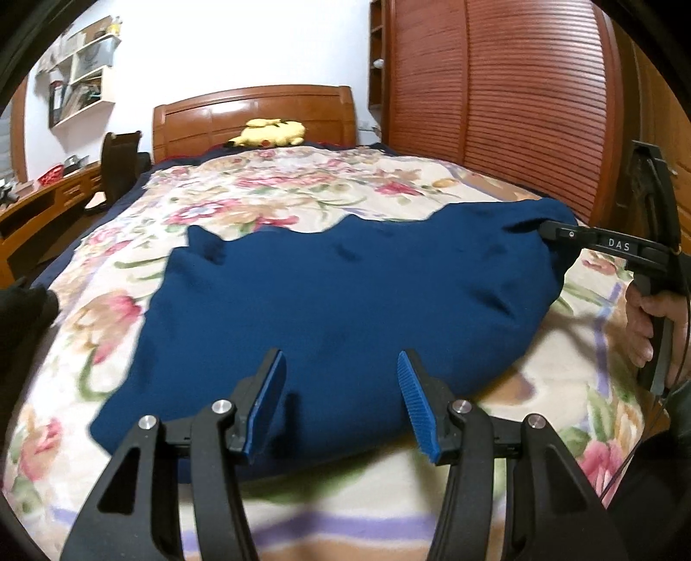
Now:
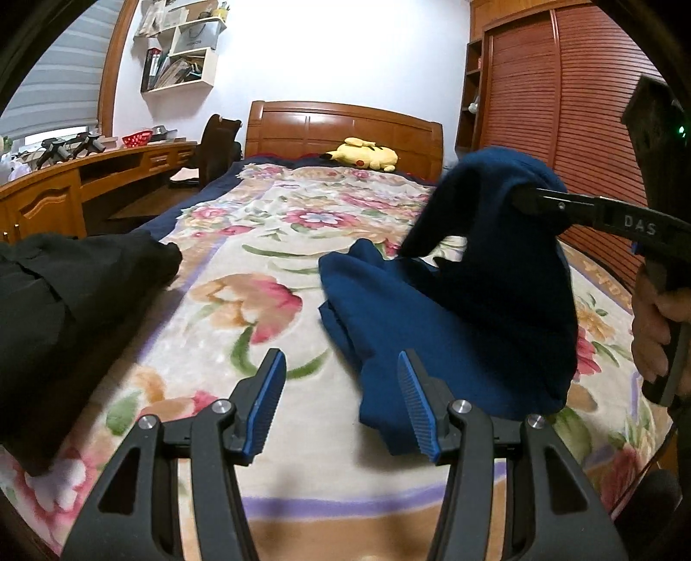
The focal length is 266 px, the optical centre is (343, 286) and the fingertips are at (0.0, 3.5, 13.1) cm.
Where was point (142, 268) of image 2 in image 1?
[6, 319]
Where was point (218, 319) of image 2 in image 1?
[75, 346]
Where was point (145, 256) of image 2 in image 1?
[7, 307]
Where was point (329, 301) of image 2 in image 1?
[159, 304]
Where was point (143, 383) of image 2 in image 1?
[26, 418]
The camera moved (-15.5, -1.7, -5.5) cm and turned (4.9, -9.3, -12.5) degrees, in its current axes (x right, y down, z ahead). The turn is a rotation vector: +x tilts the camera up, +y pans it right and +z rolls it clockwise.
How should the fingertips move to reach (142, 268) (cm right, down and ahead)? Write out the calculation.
In image 1: (6, 319)
Lens distortion: too large to triangulate
Estimated depth ≈ 21.5 cm
Right of the camera ≈ -20.7 cm
Down from the camera ≈ -1.9 cm
From the fingertips = (right, down, depth) - fingertips = (-20.7, -1.9, 21.5) - (0.0, 3.5, 13.1) = (-20.7, -5.4, 8.4) cm
Would the fingertips close on that exact spot? no
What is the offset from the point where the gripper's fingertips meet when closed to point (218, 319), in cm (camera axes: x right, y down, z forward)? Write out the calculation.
In image 1: (75, 346)
Lens distortion: too large to triangulate
Estimated depth ≈ 29.4 cm
Right of the camera ≈ -15.1 cm
Down from the camera ≈ 3.9 cm
From the fingertips = (right, down, depth) - fingertips = (-15.1, 3.9, 29.4) - (0.0, 3.5, 13.1) = (-15.1, 0.4, 16.3) cm
Would the fingertips close on that exact spot? no
